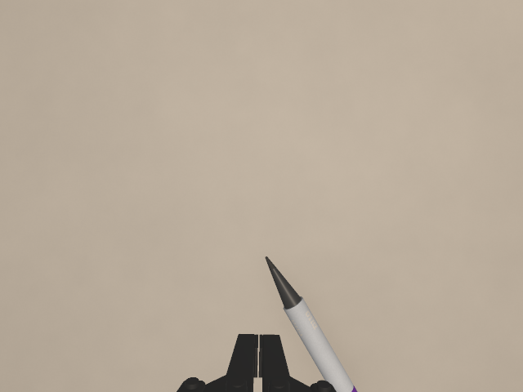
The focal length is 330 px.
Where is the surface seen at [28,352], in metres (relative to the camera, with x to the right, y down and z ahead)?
(-0.141, 0.095, 0.203)

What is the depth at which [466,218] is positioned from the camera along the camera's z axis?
21.0cm

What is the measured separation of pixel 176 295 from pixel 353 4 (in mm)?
212

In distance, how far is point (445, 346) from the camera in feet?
0.685

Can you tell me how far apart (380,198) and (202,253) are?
0.116 meters

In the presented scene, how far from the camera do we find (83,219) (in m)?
0.204

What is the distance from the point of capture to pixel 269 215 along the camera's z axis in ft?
0.678

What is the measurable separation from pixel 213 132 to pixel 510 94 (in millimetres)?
189

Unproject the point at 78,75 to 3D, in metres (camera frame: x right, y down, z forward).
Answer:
(-0.112, -0.074, 0.204)

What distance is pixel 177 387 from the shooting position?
0.672ft

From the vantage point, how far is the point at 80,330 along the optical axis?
0.203 meters

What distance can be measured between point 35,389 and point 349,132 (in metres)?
0.249

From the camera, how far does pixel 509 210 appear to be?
21.0 cm

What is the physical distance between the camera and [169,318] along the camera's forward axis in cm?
20.5
